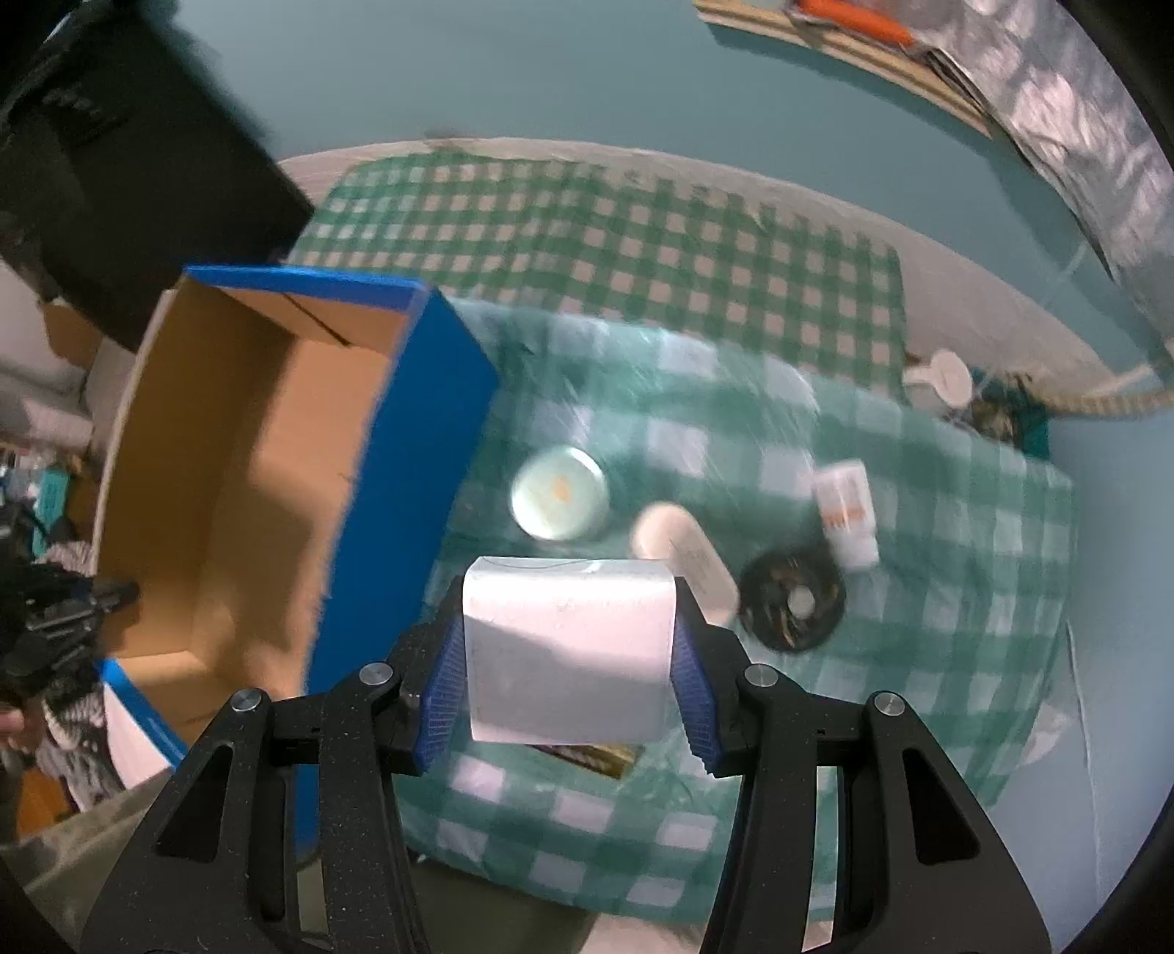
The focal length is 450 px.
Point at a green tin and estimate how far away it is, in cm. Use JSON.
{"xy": [562, 494], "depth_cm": 19.5}
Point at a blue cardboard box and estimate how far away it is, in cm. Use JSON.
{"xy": [412, 470], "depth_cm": 19.8}
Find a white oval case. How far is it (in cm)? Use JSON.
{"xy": [687, 558], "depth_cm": 21.9}
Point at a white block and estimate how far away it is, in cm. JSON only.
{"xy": [569, 646], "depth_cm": 9.9}
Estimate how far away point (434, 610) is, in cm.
25.6
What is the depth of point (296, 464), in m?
0.285
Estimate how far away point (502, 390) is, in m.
0.272
